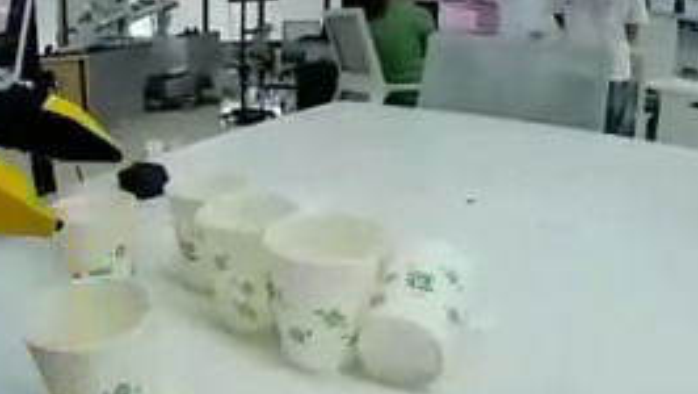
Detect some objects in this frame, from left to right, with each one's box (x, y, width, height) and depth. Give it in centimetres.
- white paper cup: [52, 189, 87, 89], 36.7 cm
- white paper cup: [165, 173, 87, 119], 42.2 cm
- white paper cup: [194, 192, 105, 142], 38.8 cm
- white paper cup: [265, 213, 123, 160], 31.0 cm
- gray mesh chair: [325, 8, 92, 94], 232.2 cm
- white paper cup: [357, 242, 115, 144], 31.9 cm
- gray mesh chair: [420, 32, 191, 99], 116.4 cm

